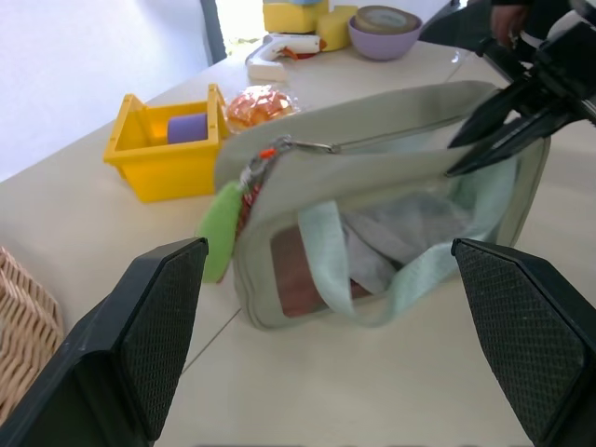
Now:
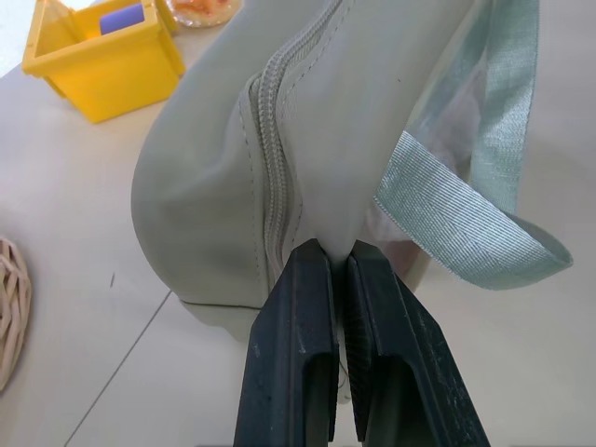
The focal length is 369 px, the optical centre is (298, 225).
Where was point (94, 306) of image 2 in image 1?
hidden
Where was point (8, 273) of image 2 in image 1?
[54, 328]
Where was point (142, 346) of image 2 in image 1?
hidden
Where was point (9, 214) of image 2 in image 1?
[57, 270]
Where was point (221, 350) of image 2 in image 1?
[218, 431]
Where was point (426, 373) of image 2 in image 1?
on the gripper
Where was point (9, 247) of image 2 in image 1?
[56, 303]
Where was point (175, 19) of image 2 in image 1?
[227, 128]
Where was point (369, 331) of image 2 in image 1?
on the gripper
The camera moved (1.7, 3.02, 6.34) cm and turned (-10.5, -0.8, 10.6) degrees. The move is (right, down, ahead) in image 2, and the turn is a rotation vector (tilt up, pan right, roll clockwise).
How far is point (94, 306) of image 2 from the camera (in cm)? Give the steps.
In image 1: hidden, so can't triangulate
Depth by eye ≈ 25.3 cm
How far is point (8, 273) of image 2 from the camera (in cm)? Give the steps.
In image 1: (54, 328)
Lens distortion: small
Without the rotation = (54, 328) rotated by (10.5, 0.8, -10.6) degrees = (87, 298)
Parallax in x = 87 - 8 = 79 px
Pixels from centre = 87 - 298 = -211 px
Depth = (focal length · move right - pixels from centre · move ahead) / parallax = (369 · 1.7 - (-211) · 6.34) / 79 = (627.3 - (-1337.74)) / 79 = 1965.04 / 79 = 24.9 cm
